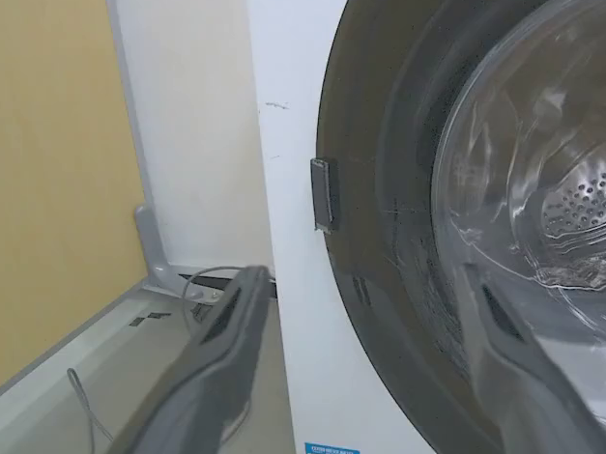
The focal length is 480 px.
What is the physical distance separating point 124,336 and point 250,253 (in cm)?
32.7

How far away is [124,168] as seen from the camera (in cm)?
106.8

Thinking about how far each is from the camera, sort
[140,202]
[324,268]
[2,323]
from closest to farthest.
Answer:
[324,268]
[2,323]
[140,202]

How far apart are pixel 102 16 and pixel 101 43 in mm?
53

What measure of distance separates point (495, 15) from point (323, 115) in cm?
14.2

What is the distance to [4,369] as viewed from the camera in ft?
2.77

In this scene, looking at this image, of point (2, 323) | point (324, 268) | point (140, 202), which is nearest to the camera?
point (324, 268)

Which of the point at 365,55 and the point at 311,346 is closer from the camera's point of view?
the point at 365,55

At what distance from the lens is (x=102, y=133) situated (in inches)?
39.67

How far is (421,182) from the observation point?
15.25 inches

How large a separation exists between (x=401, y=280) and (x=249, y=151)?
69.4 centimetres

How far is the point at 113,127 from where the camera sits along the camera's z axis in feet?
3.40

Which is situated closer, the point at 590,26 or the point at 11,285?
the point at 590,26

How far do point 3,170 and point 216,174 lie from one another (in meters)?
0.39

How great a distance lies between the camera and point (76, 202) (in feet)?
3.16

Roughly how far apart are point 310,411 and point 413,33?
0.41m

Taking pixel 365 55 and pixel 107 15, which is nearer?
pixel 365 55

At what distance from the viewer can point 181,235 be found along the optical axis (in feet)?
3.87

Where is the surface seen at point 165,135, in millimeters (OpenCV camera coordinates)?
(-296, -197, 1091)

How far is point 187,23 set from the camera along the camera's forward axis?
3.224 ft

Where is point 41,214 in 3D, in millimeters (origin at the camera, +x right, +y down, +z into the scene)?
(-457, -19, 895)

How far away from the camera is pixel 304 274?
463 mm

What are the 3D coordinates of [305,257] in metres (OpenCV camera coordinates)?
(0.002, 0.030, 0.454)
